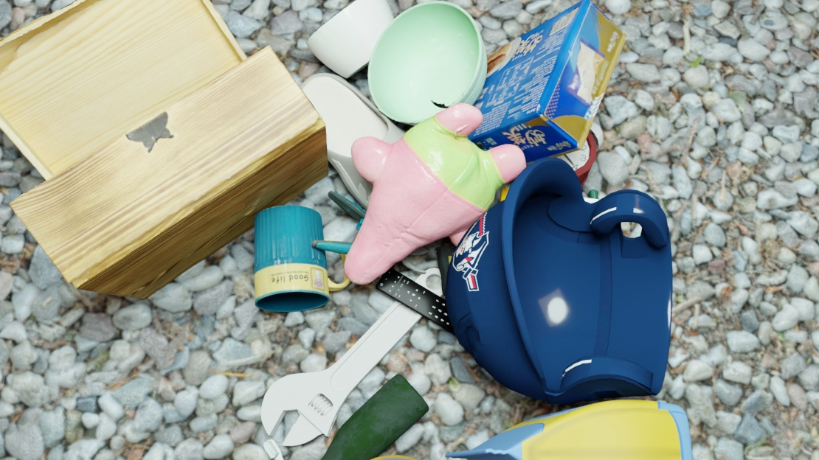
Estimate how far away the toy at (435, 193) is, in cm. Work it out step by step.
Edges: (350, 248), (525, 167)
Physical size parallel to the image plane: about 21.4 cm
Size in pixels = sqrt((525 - 350)^2 + (248 - 167)^2) = 193 px
Focal length: about 680 px
Distance = focal length * physical size / size in pixels = 680 * 21.4 / 193 = 75.4 cm
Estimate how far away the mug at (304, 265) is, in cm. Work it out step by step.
Edges: (296, 205), (296, 311)
Physical size parallel to the image plane: about 12.5 cm
Size in pixels = 311 - 205 = 106 px
Distance = focal length * physical size / size in pixels = 680 * 12.5 / 106 = 80.2 cm
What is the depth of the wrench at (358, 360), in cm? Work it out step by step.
Edges: (262, 425), (441, 293)
Physical size parallel to the image plane: about 26.0 cm
Size in pixels = sqrt((441 - 262)^2 + (425 - 293)^2) = 222 px
Distance = focal length * physical size / size in pixels = 680 * 26.0 / 222 = 79.6 cm
